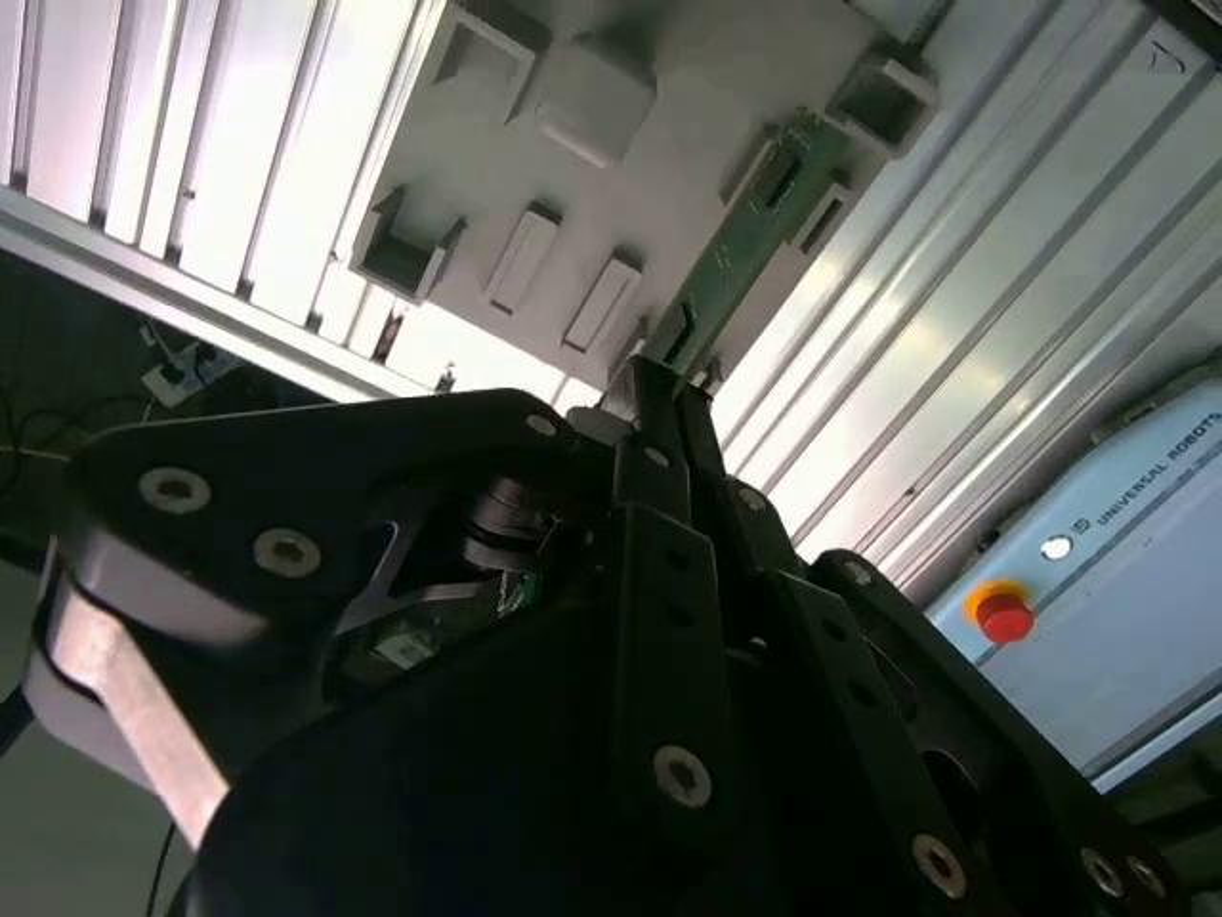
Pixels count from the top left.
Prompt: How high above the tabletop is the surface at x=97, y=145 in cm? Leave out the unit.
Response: 0.0

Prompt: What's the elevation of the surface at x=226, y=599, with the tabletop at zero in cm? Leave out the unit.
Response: 33.9

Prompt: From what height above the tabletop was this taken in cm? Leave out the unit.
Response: 38.6

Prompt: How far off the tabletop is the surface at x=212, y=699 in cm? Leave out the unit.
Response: 34.3

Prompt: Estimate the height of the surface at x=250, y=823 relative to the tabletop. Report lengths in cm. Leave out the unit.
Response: 35.7

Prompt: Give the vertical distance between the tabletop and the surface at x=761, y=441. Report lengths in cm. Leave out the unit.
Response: 0.0

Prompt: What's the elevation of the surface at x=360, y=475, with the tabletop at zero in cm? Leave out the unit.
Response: 31.6

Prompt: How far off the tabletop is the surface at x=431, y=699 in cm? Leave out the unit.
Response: 34.2

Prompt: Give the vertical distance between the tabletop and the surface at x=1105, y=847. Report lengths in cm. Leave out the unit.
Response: 33.6

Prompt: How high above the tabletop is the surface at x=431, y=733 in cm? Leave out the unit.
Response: 34.5

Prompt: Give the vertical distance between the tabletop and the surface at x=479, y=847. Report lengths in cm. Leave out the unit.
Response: 35.4

